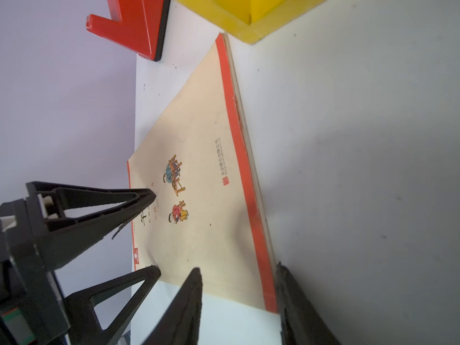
Prompt: Could you tell me how far to the left or right the cream book is from the fingers?
a. 27 millimeters to the left b. 27 millimeters to the right
Response: a.

Prompt: Give the along-axis distance from the fingertip plane to the cream book.
a. 54 millimeters b. 117 millimeters c. 79 millimeters
Response: a.

